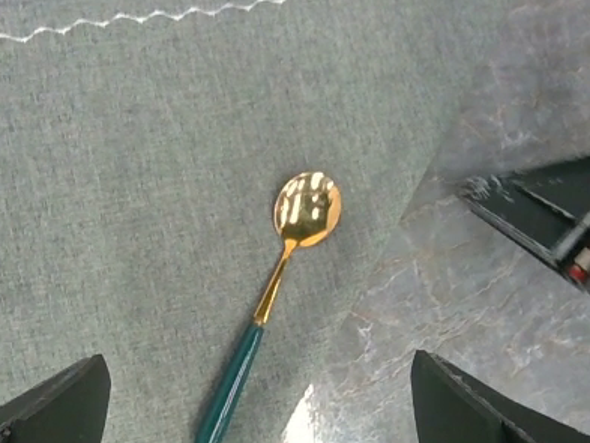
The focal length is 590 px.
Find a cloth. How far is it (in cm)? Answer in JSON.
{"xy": [68, 165], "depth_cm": 34.5}
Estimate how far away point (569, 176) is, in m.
0.324
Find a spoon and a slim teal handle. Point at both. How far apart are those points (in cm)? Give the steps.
Spoon: pixel (308, 203), depth: about 37.1 cm
Slim teal handle: pixel (215, 422), depth: about 35.3 cm
Offset in the image plane: about 14.6 cm
Depth offset = 37.1 - 35.3 = 1.8 cm
Total distance = sqrt(offset in the image plane^2 + depth offset^2) = sqrt(14.6^2 + 1.8^2) = 14.7 cm
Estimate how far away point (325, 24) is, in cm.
38.8
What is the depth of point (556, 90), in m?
0.431
